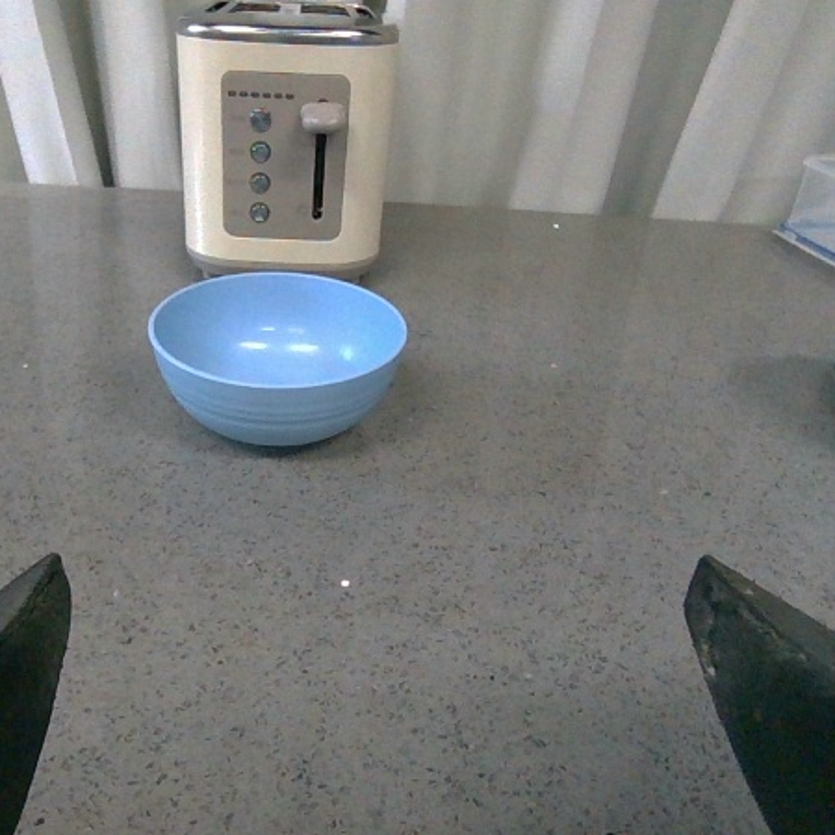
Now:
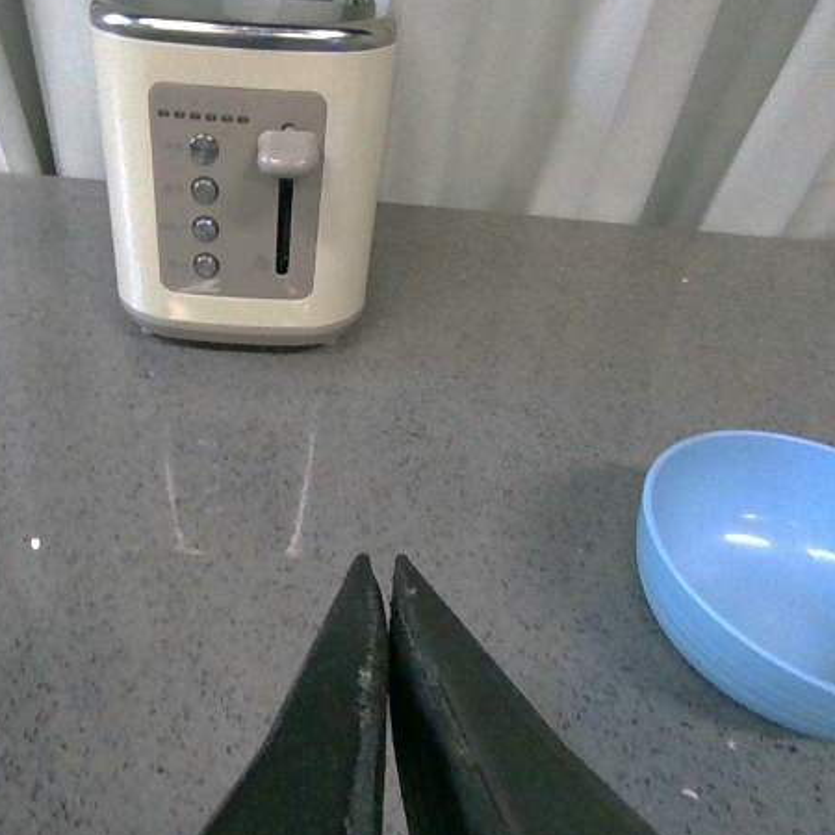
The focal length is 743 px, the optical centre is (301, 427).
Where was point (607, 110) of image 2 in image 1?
[566, 112]
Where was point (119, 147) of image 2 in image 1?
[198, 121]
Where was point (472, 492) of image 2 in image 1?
[467, 367]
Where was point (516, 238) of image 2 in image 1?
[500, 224]
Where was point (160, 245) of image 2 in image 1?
[226, 197]
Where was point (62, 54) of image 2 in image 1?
[129, 82]
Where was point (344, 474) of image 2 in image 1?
hidden
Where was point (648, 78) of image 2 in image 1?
[597, 86]
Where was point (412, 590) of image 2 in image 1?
on the gripper
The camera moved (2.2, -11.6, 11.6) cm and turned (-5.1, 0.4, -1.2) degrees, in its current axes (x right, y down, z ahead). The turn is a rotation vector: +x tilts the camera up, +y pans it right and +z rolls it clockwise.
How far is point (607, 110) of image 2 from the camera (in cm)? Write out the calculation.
Same point in image 1: (566, 112)
Lens distortion: small
Corrected for the turn = (566, 112) rotated by (5.1, -0.4, 1.2) degrees = (579, 38)
Parallax in y = 38 - 110 = -72 px
Pixels from centre = 38 - 427 = -389 px
Depth = (focal length * move down - pixels from centre * move ahead) / parallax = (743 * (-11.6) - (-389) * 11.6) / (-72) = (-8618.8 - (-4512.4)) / (-72) = -4106.4 / (-72) = 57.0 cm
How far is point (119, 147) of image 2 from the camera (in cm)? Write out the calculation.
Same point in image 1: (198, 121)
Lens distortion: small
Corrected for the turn = (198, 121) rotated by (5.1, -0.4, 1.2) degrees = (196, 38)
Parallax in y = 38 - 147 = -109 px
Pixels from centre = 38 - 427 = -389 px
Depth = (focal length * move down - pixels from centre * move ahead) / parallax = (743 * (-11.6) - (-389) * 11.6) / (-109) = (-8618.8 - (-4512.4)) / (-109) = -4106.4 / (-109) = 37.7 cm
